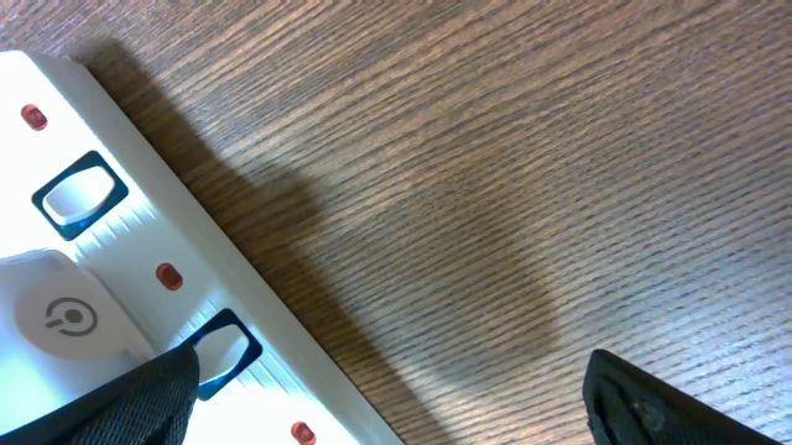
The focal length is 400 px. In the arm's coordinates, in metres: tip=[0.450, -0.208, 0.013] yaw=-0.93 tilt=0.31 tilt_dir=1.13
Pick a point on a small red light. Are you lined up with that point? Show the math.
Small red light: pixel (34, 116)
Going straight down, the gripper lands at: (403, 328)
Error right in the picture ≈ -0.097 m
Error up in the picture ≈ 0.059 m
Picture right, in the arm's axes = (cos(yaw), sin(yaw)) = (cos(-0.93), sin(-0.93)) = (0.598, -0.802)
Picture up, in the arm's axes = (-sin(yaw), cos(yaw)) = (0.802, 0.598)
Move = error right * picture right + error up * picture up = -0.097 * (0.598, -0.802) + 0.059 * (0.802, 0.598) = (-0.011, 0.113) m
Target = tip + move = (0.450, -0.208) + (-0.011, 0.113) = (0.439, -0.095) m
Distance to move = sqrt((-0.011)^2 + 0.113^2) = 0.114 m
Lined up (within 0.02 m)? 0.114 >= 0.02, so no
